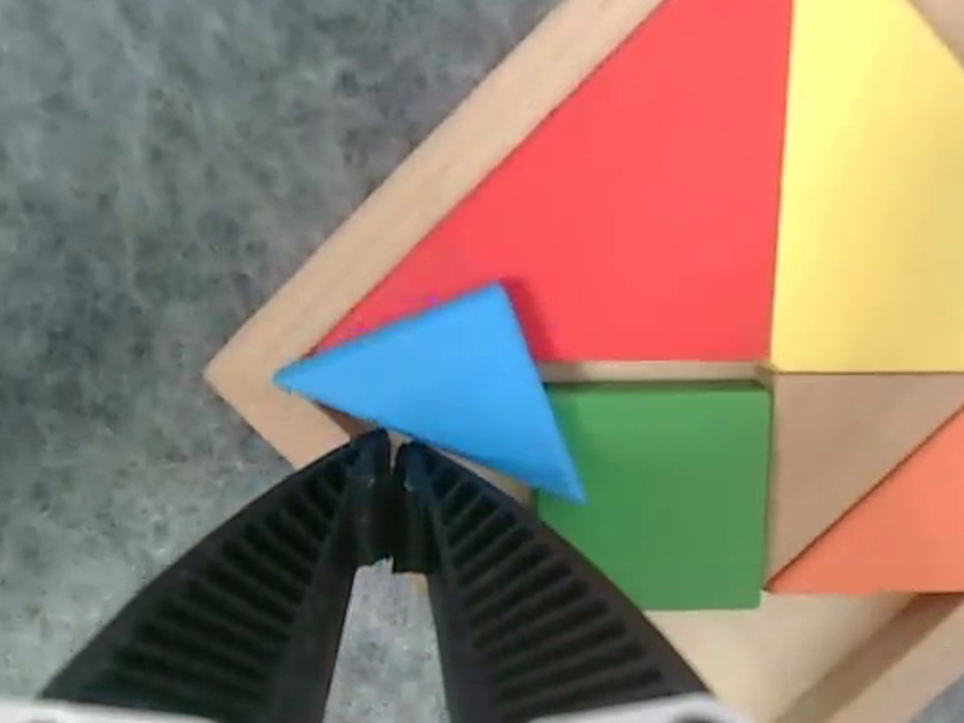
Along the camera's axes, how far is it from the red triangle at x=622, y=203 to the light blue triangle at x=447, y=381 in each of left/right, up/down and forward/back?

Left 2.6 centimeters; down 2.7 centimeters; forward 0.2 centimeters.

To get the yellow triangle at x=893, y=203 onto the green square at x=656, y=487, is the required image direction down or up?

Down.

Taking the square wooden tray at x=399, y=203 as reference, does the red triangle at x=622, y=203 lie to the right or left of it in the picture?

Right.

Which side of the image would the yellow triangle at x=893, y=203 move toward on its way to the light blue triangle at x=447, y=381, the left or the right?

Left.

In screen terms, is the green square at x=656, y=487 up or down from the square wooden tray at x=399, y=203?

Down.

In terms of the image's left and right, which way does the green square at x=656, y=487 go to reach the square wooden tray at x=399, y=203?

Left.

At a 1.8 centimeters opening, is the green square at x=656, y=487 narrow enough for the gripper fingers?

No.

